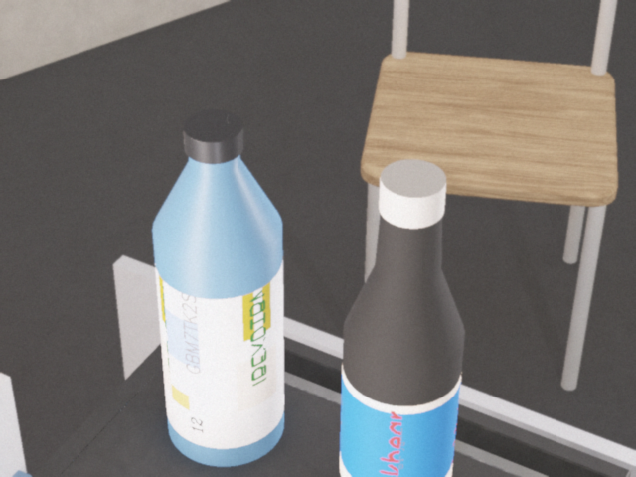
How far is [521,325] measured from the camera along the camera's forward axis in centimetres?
284.4

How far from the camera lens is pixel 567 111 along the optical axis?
2612 millimetres

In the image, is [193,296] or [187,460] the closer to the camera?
[193,296]

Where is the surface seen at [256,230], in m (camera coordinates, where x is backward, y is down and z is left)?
(-0.738, -0.004, 0.031)

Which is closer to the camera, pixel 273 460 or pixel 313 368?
pixel 273 460

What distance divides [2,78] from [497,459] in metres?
2.860

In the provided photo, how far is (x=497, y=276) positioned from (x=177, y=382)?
7.255ft

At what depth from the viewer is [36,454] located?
8.404 ft

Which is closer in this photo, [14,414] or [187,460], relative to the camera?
[187,460]

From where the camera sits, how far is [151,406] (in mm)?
861

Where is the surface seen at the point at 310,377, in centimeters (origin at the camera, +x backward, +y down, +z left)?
(-92.6, 8.9, 0.5)

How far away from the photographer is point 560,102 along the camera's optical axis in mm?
2635

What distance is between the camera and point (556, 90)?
266.7 cm

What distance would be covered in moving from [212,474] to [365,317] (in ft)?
0.596

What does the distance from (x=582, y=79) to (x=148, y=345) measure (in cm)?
123.7

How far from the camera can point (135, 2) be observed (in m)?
3.675

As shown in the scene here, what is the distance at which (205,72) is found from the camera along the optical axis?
140.85 inches
